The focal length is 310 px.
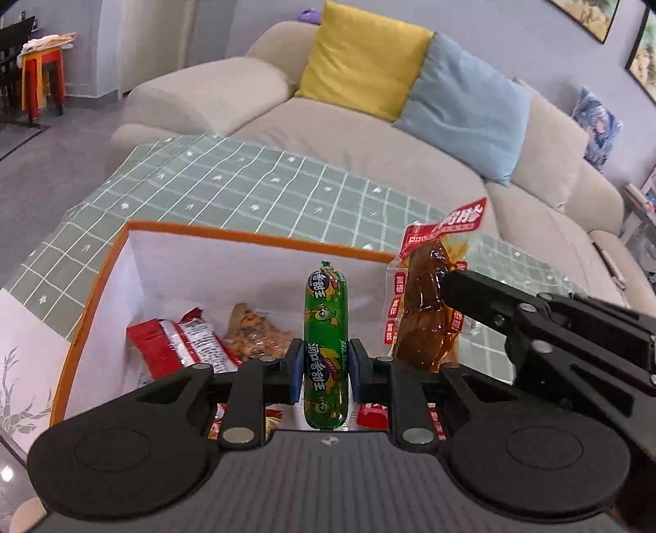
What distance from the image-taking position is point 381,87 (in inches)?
34.86

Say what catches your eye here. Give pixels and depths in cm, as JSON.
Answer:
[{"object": "green checked cloth", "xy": [230, 185], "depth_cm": 48.9}, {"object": "green sausage stick", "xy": [326, 324], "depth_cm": 14.7}, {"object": "blue cushion", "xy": [468, 107], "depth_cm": 81.2}, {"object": "beige sofa", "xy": [369, 135], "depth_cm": 79.3}, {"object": "red-and-white packet", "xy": [181, 345], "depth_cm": 24.1}, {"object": "yellow cushion", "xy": [361, 58], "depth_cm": 83.8}]

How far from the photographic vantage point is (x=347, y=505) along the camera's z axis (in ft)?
0.130

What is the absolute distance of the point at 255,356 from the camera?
10.96 inches

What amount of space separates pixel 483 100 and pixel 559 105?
61.4 cm

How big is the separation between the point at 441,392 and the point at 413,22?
4.565 feet

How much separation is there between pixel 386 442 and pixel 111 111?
2.236m

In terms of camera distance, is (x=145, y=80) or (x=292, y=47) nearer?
(x=292, y=47)

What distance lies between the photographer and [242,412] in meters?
0.069

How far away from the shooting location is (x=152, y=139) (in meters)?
0.563

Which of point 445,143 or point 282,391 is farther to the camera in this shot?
point 445,143

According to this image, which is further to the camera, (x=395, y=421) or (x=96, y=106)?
(x=96, y=106)

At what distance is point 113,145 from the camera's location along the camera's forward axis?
22.22 inches

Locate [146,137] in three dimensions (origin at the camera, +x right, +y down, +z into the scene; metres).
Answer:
(-0.425, -0.318, 0.566)

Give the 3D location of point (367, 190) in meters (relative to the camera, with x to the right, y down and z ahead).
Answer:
(0.076, -0.168, 0.598)

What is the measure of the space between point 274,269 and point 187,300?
0.372ft

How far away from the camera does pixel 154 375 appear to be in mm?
220

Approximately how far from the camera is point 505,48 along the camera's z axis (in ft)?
2.859
